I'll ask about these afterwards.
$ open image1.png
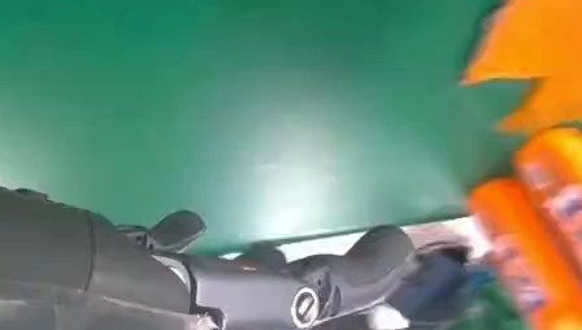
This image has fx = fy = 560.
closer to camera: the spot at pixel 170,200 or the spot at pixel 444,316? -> the spot at pixel 170,200
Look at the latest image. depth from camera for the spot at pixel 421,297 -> 1078 mm
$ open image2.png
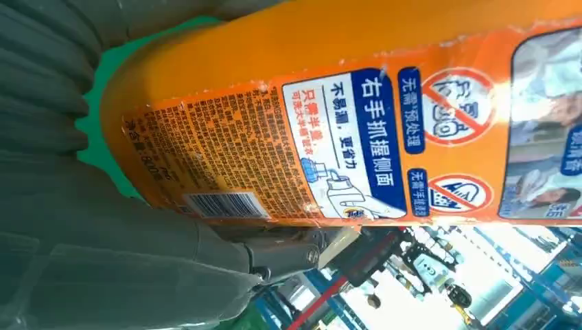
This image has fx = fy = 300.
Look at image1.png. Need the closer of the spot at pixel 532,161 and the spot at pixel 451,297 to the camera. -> the spot at pixel 532,161
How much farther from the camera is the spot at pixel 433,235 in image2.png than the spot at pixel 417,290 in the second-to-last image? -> 2105 mm
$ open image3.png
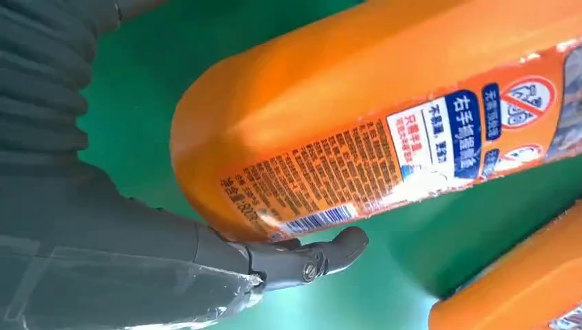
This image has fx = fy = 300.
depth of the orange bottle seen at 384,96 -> 88 mm
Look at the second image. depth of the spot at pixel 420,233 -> 3216 mm
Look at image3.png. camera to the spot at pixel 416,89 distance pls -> 86 mm
